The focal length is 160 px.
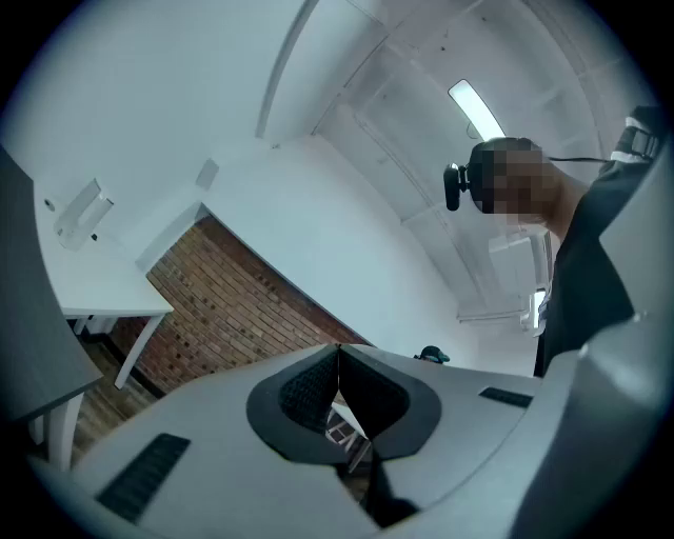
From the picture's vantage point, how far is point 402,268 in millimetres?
1957

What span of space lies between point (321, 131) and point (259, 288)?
6.608 feet

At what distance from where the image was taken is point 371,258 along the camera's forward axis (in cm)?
169.9

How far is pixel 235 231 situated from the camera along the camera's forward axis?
1065 millimetres

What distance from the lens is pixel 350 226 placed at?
162.8 centimetres

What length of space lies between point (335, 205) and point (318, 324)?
118.6 cm

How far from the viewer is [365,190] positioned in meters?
1.894

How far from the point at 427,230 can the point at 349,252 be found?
4.427 ft

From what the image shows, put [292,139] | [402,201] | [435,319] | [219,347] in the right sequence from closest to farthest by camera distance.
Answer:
[219,347] → [292,139] → [402,201] → [435,319]

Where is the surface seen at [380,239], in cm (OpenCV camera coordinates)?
(55.2, -34.3, 183.7)

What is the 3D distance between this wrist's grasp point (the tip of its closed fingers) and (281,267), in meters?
1.168

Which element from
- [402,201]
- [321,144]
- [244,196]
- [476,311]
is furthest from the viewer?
[476,311]

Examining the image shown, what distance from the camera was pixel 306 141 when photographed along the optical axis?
61.76 inches

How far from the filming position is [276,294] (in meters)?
1.256

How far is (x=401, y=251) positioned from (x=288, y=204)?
151.4cm

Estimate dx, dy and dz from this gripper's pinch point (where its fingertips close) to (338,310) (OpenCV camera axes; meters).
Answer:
(0.030, 0.318, 1.274)

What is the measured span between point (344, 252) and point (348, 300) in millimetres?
464

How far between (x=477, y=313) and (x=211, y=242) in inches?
167.10

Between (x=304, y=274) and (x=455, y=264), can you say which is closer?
(x=304, y=274)

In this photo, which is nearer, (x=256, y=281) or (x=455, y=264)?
(x=256, y=281)

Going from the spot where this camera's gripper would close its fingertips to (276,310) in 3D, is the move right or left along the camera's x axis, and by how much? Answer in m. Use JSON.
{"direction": "left", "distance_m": 0.476}

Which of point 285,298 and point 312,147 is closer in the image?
point 285,298

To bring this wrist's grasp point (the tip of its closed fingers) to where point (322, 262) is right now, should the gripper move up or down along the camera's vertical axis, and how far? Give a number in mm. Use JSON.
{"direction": "up", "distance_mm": 102}

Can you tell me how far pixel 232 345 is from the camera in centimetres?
100.1

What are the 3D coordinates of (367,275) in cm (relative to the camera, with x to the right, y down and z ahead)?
(33.8, 7.3, 162.2)

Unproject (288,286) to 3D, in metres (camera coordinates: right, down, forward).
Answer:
(-0.392, 0.159, 1.317)

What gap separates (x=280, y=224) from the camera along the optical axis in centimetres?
125.5
